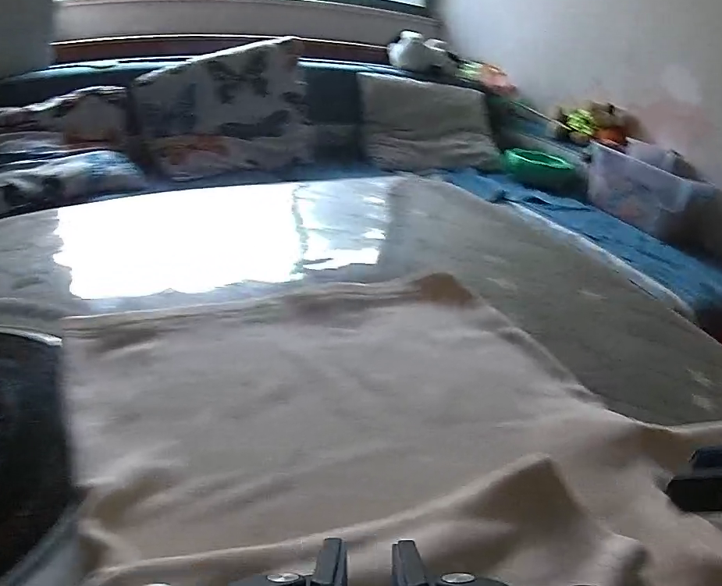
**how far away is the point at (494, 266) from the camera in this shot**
About 0.5 meters

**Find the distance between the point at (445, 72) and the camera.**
About 2.5 meters

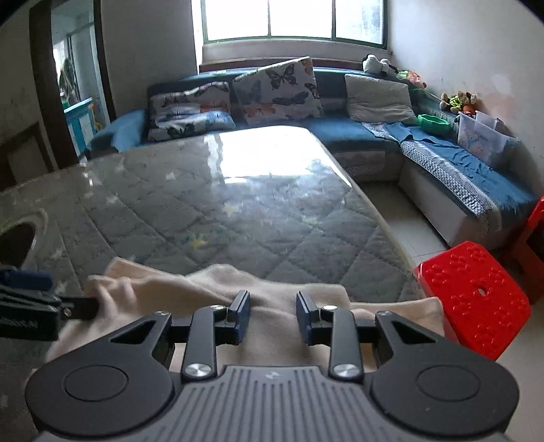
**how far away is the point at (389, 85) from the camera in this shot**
About 1.7 meters

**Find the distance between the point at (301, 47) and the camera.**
About 2.1 meters

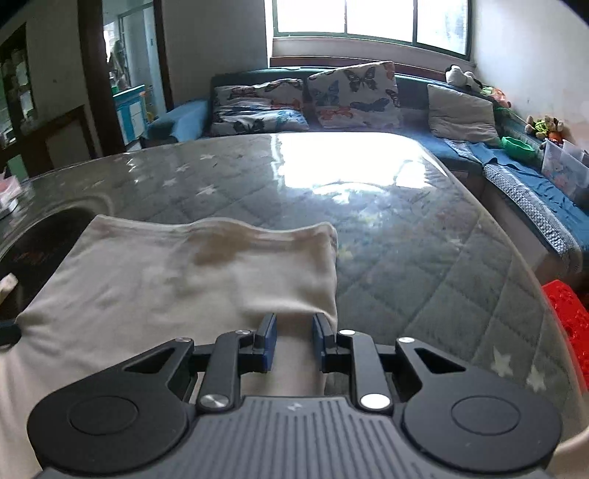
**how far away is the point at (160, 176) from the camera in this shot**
About 0.4 meters

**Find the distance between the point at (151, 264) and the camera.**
About 0.2 meters

